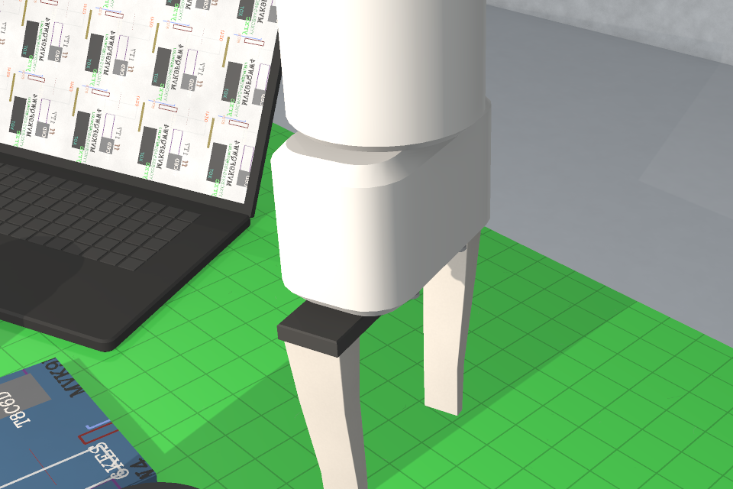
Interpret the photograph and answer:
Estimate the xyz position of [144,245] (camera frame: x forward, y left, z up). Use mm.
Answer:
(956, 197, -1)

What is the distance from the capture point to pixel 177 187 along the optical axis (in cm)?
103.8

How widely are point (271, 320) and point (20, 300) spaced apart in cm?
20.4

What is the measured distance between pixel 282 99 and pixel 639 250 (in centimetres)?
112.7

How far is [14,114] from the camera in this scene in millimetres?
1098

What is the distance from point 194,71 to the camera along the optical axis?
102.5cm

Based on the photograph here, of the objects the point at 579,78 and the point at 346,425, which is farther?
the point at 579,78

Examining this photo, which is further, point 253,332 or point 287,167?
point 253,332

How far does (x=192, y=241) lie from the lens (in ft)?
3.177

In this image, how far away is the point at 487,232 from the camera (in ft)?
3.374

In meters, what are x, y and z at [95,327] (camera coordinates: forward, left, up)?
(0.848, 0.213, -0.065)

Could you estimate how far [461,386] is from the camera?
1.405 ft

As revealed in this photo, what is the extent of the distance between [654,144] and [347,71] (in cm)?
265.8

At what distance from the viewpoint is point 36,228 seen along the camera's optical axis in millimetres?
975

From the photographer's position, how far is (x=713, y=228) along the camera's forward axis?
2.451 meters

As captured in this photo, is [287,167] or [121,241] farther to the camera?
[121,241]

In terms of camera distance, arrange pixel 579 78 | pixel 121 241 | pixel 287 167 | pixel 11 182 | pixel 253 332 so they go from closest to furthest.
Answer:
pixel 287 167 < pixel 253 332 < pixel 121 241 < pixel 11 182 < pixel 579 78

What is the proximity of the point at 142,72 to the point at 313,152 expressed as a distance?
767mm

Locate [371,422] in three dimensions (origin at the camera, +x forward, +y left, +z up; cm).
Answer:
(78.0, -0.4, -12.9)

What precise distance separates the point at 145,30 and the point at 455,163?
76.4 cm

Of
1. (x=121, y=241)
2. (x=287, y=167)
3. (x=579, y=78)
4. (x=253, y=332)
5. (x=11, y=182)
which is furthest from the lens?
(x=579, y=78)

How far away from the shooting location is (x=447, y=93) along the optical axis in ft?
1.017

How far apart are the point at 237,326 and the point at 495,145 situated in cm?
198.7
